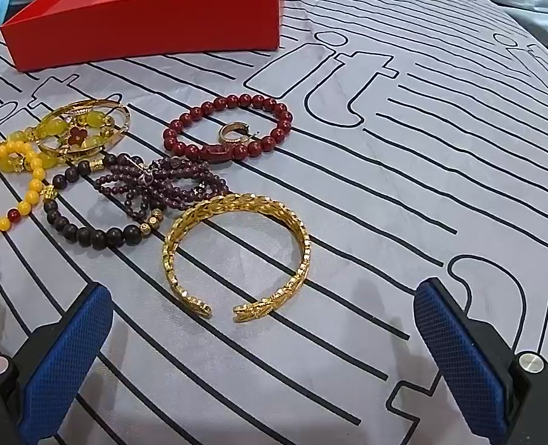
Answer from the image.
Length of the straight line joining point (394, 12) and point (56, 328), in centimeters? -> 35.3 cm.
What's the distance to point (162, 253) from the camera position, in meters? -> 0.146 m.
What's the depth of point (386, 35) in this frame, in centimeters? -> 26.7 cm.
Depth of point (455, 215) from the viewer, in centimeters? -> 15.9 cm.
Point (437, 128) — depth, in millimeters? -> 195 mm.
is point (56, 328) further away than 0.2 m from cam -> Nope.
